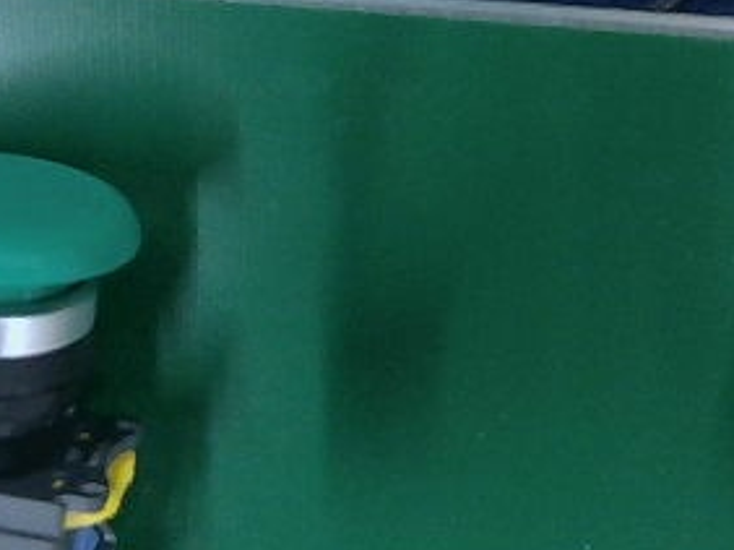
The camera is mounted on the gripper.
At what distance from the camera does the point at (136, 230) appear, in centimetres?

17.3 cm

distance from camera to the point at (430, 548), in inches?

7.4 in

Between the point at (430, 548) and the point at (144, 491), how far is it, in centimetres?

4.5 cm

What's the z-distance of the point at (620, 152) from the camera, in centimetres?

17.0 cm

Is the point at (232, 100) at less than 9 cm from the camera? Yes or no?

No

